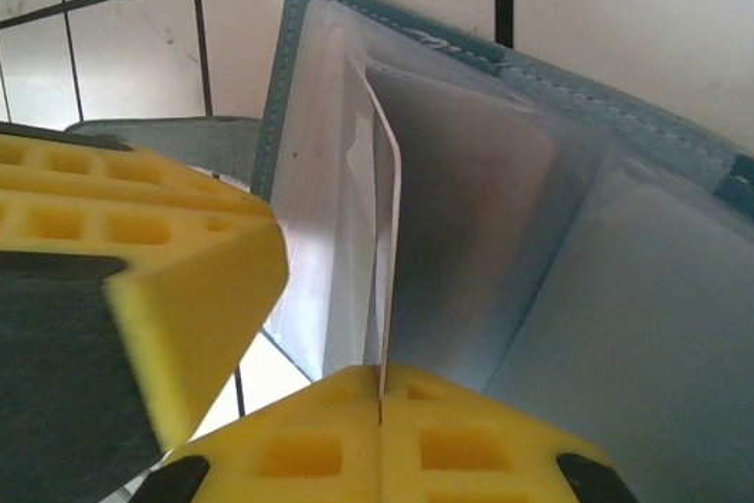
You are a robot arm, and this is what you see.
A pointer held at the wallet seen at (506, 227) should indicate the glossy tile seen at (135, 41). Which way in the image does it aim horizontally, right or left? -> Left
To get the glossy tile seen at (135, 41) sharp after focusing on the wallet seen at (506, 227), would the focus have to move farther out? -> Yes
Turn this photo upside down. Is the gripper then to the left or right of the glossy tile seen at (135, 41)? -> Left
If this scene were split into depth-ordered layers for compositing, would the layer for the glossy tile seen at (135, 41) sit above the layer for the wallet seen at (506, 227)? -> No
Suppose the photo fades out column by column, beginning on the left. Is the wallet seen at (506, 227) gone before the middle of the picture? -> No
